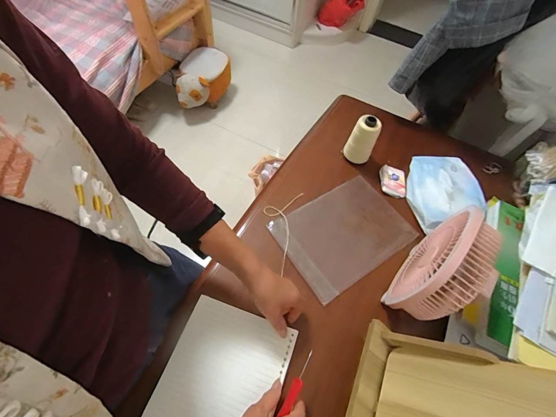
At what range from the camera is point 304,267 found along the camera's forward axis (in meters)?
0.555

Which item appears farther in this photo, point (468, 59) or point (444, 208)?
point (468, 59)

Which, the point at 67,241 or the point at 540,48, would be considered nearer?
the point at 67,241

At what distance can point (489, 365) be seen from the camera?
1.138ft

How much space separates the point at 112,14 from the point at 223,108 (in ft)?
2.573

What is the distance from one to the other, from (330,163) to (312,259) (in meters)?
0.269

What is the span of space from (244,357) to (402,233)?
385 mm

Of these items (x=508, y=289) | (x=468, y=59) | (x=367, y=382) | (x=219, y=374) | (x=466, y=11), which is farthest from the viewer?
(x=468, y=59)

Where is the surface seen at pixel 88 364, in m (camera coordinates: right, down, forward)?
(-0.178, 0.147, 0.278)

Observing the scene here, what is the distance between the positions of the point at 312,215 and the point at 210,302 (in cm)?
26.8

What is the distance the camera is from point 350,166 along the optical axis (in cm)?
72.1

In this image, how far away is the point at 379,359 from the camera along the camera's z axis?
43.1 cm

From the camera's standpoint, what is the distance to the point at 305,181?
690 millimetres

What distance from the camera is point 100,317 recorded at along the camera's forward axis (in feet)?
0.947

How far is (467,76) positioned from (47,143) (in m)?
0.897

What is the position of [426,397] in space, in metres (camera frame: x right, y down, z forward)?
(0.187, 0.238, 0.373)

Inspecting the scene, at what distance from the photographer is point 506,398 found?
12.51 inches

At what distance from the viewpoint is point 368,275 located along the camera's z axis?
562 mm

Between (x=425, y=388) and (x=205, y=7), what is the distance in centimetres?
217.9

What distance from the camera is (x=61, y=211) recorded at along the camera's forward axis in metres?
0.199

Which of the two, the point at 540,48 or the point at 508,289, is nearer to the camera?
the point at 508,289

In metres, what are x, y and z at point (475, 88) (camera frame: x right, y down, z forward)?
(0.508, -0.308, 0.762)

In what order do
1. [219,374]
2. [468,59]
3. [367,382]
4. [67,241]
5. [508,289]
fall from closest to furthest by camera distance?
[67,241], [367,382], [219,374], [508,289], [468,59]
